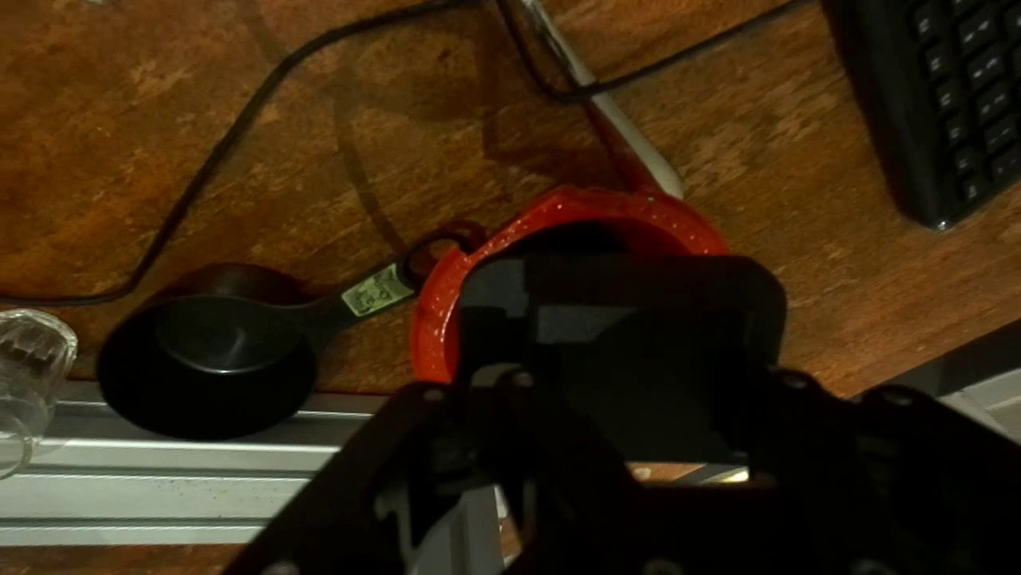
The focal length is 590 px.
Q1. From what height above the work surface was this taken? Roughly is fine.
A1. Around 243 mm.

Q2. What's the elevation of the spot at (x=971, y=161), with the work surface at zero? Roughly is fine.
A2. Around 24 mm.

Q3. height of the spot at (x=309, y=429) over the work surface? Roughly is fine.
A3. Around 28 mm.

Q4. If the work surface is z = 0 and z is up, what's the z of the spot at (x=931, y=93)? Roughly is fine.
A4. Around 21 mm.

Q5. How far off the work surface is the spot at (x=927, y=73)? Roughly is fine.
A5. Around 22 mm.

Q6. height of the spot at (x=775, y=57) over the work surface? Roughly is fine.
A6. Around 0 mm.

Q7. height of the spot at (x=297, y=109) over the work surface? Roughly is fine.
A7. Around 0 mm.

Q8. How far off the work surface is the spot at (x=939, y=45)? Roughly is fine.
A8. Around 23 mm.

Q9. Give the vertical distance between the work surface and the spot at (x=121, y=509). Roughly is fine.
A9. Around 41 mm.

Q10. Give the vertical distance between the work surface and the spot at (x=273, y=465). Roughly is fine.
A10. Around 42 mm.

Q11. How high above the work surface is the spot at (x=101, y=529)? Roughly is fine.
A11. Around 41 mm.

